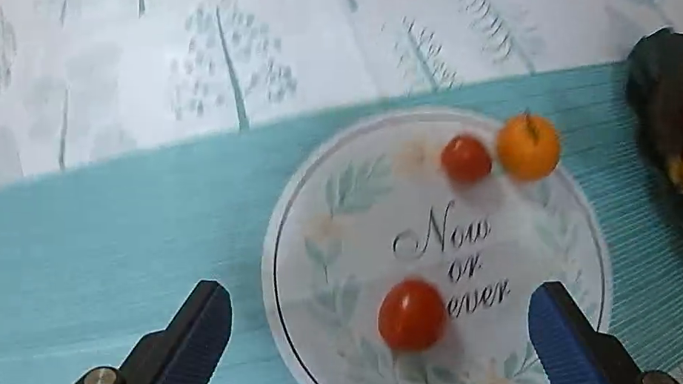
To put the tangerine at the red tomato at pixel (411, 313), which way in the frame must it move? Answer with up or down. Down.
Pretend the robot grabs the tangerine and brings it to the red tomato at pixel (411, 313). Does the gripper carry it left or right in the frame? Left.
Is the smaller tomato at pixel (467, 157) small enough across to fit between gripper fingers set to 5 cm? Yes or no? Yes.
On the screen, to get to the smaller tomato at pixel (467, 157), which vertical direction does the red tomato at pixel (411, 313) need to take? Up.
